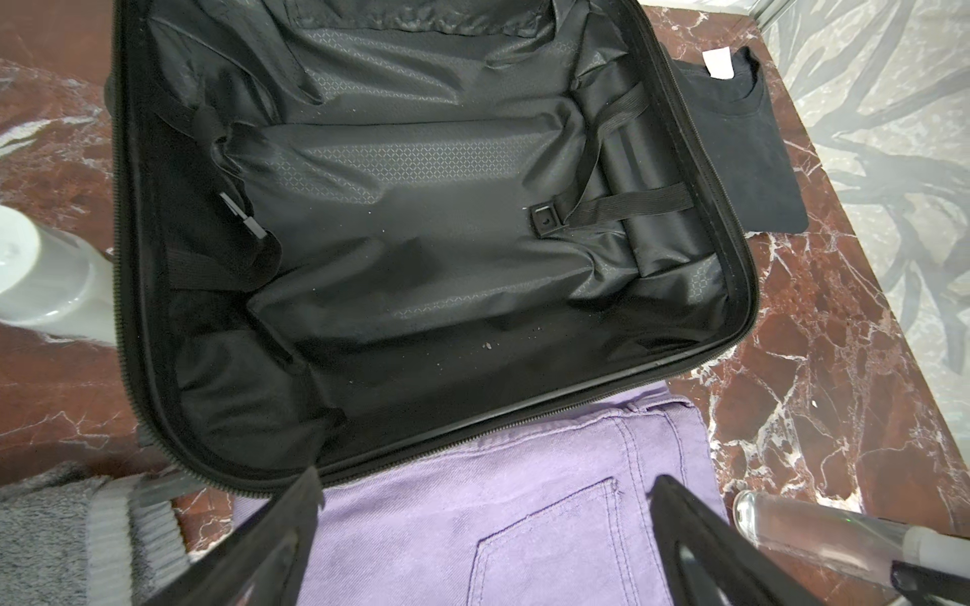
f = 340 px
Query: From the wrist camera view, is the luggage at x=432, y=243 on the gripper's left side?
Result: Yes.
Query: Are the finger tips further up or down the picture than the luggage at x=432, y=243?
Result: Down.
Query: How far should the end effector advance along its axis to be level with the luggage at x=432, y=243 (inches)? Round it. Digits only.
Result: 9
